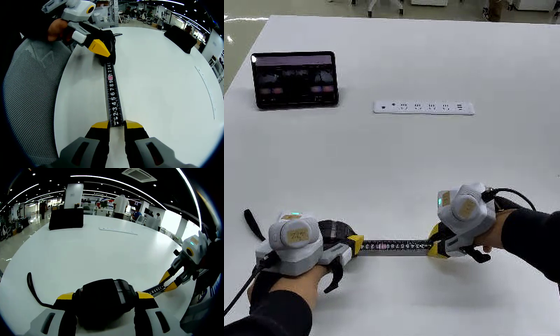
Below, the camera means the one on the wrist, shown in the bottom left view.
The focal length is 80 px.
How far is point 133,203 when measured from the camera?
11.586 ft

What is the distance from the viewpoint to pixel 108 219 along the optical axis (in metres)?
0.73

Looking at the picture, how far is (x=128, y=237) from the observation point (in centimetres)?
44.0

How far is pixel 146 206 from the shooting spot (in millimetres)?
5245

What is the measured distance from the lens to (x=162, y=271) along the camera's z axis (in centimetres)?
24.7

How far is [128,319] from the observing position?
101 millimetres

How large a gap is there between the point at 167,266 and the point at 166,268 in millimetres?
20

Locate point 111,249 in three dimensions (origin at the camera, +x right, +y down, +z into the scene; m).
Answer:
(-0.001, -0.009, 0.286)

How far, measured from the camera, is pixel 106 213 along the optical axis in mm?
3161

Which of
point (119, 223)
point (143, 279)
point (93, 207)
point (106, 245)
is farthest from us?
point (93, 207)

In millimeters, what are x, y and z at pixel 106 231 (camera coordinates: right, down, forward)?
(-32, -122, 434)

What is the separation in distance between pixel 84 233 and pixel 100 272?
0.786 feet

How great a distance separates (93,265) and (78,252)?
0.07 m

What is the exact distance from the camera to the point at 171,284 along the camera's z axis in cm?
15.5

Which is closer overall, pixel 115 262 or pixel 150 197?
pixel 115 262

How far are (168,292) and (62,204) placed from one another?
6.22 m

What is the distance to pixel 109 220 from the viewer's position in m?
0.70

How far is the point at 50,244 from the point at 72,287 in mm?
207

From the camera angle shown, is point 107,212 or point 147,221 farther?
point 107,212

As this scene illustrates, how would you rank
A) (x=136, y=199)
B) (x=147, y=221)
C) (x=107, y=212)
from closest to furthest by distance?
1. (x=147, y=221)
2. (x=107, y=212)
3. (x=136, y=199)

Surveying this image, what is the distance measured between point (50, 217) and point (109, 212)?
11.607 ft

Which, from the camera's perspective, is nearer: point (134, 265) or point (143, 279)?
point (143, 279)

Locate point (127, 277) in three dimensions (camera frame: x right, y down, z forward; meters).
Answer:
(0.042, 0.068, 0.192)
